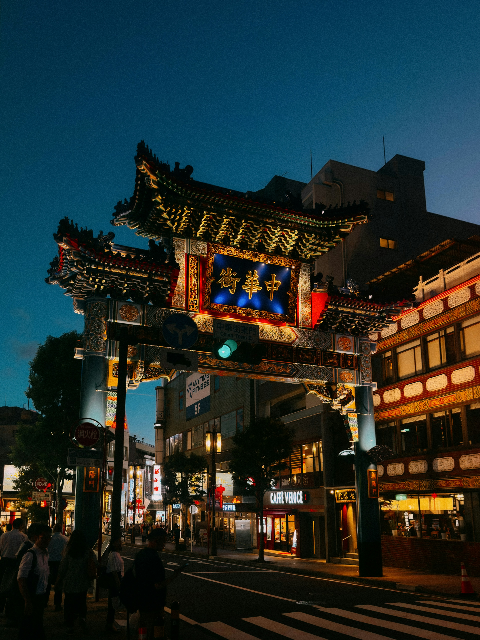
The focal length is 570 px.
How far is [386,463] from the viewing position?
26469 mm

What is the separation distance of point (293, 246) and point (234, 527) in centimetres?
3008

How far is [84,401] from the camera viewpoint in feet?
55.8

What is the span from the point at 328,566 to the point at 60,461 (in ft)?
51.7

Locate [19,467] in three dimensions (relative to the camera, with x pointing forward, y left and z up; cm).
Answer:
(4059, 1577, -1052)

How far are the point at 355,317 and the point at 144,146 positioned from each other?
9955 mm

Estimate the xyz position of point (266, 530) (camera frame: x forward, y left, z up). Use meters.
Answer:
(38.84, -1.80, -14.41)

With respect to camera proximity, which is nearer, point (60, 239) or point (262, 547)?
point (60, 239)

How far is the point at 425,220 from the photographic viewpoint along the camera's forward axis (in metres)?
40.5

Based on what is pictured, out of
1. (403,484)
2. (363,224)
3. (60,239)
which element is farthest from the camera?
(363,224)

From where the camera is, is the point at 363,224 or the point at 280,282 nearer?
the point at 280,282

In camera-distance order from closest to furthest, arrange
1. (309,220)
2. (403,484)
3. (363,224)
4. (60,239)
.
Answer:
(60,239), (309,220), (403,484), (363,224)

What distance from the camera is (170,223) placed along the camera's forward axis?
19344mm

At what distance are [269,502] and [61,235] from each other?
26725mm

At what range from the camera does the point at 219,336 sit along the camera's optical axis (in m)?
19.0

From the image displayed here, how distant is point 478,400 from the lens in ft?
70.3

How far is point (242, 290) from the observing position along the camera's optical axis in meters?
20.1

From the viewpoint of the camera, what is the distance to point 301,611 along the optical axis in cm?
1306

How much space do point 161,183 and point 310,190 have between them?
21.8 m

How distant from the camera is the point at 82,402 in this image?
17109mm

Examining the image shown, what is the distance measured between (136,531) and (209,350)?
56900 millimetres

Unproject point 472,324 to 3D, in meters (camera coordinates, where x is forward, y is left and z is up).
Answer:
(22.14, -9.05, -0.17)

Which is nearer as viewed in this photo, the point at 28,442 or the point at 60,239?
the point at 60,239
